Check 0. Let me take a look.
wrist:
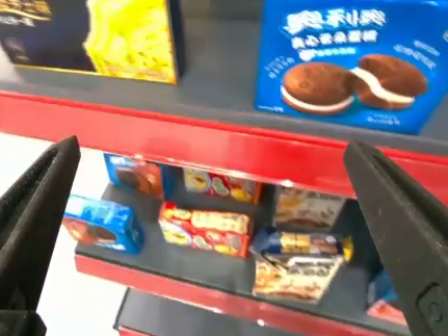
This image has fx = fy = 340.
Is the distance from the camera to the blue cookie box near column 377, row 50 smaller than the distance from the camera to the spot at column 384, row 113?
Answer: Yep
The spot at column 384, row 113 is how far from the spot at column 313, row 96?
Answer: Approx. 0.051 metres
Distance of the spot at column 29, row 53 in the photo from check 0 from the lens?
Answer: Approx. 0.285 metres
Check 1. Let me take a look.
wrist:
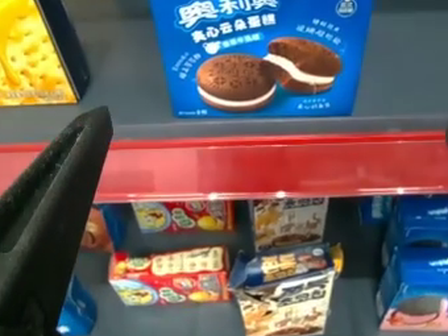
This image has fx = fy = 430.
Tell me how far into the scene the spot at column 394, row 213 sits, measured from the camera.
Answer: Approx. 0.568 metres
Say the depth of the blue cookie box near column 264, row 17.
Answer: Approx. 0.233 metres
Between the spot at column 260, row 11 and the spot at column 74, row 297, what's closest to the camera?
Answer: The spot at column 260, row 11
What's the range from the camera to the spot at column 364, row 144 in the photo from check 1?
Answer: Approx. 0.271 metres
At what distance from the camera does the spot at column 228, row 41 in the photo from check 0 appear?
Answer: Approx. 0.318 metres
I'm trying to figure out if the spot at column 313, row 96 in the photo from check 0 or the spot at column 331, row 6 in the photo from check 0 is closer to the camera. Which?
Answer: The spot at column 331, row 6 in the photo from check 0
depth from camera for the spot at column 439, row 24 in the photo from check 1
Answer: Approx. 0.328 metres
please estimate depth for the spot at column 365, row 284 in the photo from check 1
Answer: Approx. 0.621 metres
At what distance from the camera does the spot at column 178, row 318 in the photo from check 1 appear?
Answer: Approx. 0.604 metres
